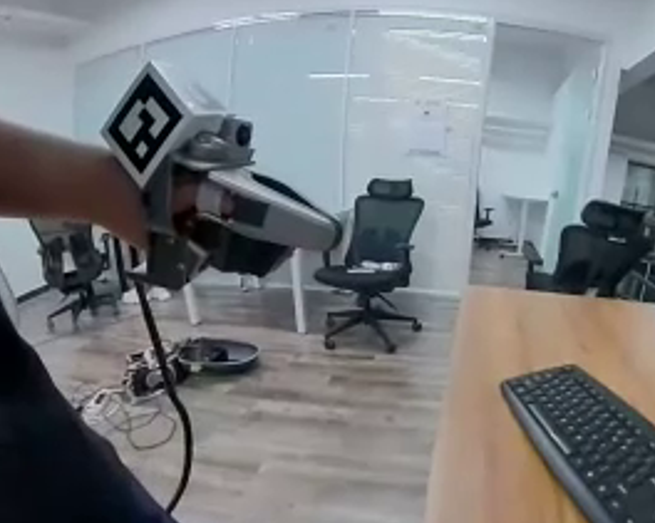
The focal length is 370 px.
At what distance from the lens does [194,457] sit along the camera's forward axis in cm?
157.3

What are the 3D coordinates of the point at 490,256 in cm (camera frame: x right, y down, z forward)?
(211.8, -12.7, 478.3)

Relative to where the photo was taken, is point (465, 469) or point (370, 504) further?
point (370, 504)

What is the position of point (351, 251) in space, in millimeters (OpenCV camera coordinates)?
(163, -72, 2809)

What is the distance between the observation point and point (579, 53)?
2.786 m

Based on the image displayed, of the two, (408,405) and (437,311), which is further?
(437,311)

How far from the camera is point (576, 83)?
10.054 ft

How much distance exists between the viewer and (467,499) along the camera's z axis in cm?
32.1

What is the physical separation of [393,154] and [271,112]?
1.142 meters

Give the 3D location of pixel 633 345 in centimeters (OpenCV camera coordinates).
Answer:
(62.0, 15.7, 58.3)

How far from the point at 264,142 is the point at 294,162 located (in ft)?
1.097

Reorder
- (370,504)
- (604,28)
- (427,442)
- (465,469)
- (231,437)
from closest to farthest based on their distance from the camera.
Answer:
(465,469) < (370,504) < (427,442) < (231,437) < (604,28)

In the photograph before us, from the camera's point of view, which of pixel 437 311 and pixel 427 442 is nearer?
pixel 427 442

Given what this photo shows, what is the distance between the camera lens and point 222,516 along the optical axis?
124.2 cm

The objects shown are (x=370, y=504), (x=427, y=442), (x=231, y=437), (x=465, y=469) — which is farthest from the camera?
(x=231, y=437)

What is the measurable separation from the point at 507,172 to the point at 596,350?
4826 millimetres

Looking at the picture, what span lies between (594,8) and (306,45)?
7.781ft

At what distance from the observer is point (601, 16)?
234.9cm

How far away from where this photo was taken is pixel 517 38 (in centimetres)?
294.7

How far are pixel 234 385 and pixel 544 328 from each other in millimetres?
1798

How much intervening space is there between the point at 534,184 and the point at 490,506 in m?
5.173

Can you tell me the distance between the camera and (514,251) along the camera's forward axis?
15.750ft

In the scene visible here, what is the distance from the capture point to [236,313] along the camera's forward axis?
124.89 inches
